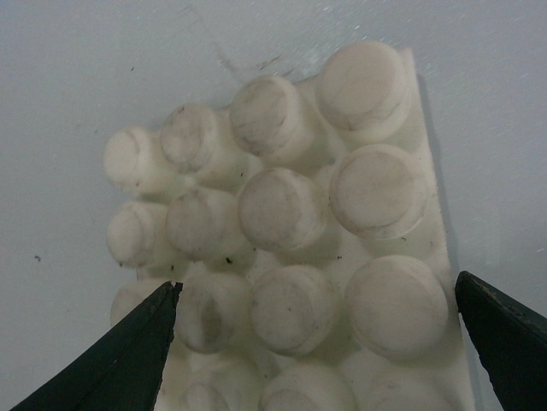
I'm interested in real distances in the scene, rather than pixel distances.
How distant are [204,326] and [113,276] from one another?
0.321ft

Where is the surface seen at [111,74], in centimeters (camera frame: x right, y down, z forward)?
(-8.9, -7.4, 18.5)

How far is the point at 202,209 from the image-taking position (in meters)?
0.116

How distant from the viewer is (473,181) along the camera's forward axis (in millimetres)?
108

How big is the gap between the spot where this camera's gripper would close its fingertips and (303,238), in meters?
0.014

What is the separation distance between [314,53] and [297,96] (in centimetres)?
3.6

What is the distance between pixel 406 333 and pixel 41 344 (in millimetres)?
224

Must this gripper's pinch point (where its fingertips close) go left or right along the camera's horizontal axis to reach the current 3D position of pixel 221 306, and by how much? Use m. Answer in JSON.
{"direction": "left", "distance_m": 0.024}

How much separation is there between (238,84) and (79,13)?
131 mm

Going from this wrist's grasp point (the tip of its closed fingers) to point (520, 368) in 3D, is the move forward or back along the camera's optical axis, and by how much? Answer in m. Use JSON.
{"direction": "back", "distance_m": 0.024}

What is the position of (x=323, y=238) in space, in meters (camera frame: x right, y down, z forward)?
(0.016, 0.009, 0.108)

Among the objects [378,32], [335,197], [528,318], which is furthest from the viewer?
[378,32]

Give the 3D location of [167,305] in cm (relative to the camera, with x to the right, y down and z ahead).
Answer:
(-2.9, 2.6, 9.2)

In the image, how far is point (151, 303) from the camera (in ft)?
0.285

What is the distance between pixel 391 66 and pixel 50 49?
0.220m

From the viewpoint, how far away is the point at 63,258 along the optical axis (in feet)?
0.659

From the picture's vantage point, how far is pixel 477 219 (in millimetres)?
107

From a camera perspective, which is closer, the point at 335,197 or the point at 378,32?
the point at 335,197

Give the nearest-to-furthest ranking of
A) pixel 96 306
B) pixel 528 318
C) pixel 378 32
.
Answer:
pixel 528 318 → pixel 378 32 → pixel 96 306

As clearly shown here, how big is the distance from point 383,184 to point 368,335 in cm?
4.0

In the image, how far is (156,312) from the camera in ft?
0.280

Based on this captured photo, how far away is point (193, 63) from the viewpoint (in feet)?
0.514

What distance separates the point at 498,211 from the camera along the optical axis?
105 millimetres

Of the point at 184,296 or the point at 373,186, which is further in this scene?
the point at 184,296

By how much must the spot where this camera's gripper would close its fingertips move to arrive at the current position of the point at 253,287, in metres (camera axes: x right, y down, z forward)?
(-0.014, 0.002, 0.007)

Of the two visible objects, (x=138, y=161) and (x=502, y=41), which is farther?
(x=138, y=161)

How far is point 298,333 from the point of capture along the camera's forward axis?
96 millimetres
